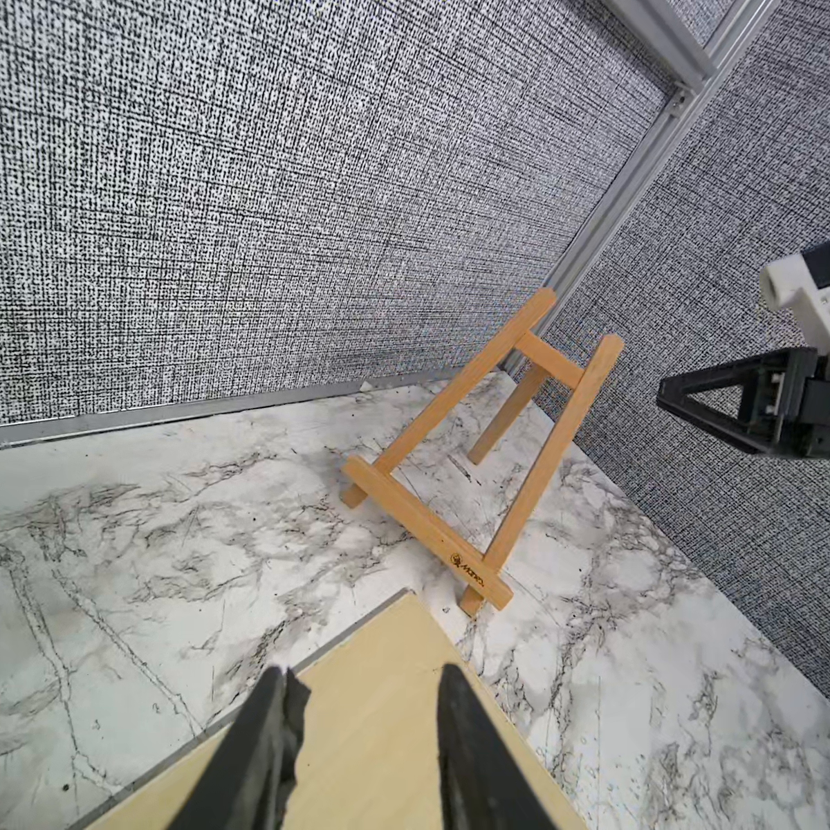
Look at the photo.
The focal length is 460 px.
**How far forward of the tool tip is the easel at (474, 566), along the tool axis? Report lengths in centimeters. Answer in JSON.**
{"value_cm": 25.3}

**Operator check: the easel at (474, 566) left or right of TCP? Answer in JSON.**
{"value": "right"}

